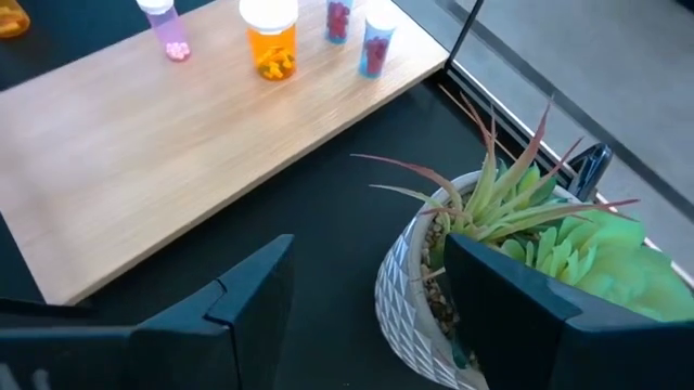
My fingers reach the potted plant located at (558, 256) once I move 3.5 inches to the right, 1.1 inches down and 1.9 inches forward.
